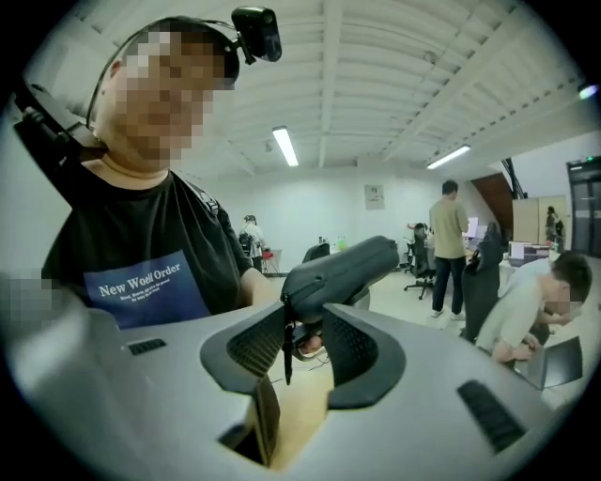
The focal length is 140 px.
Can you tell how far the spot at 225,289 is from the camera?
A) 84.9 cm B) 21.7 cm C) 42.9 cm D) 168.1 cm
B)
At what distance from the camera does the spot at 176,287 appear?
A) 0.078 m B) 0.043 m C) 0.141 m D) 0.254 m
C)
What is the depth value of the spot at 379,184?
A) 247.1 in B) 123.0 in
B)
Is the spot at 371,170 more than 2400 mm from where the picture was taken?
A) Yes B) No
A)
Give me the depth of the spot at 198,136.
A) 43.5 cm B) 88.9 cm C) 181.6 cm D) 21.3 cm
C)
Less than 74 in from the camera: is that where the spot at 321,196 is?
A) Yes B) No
B)
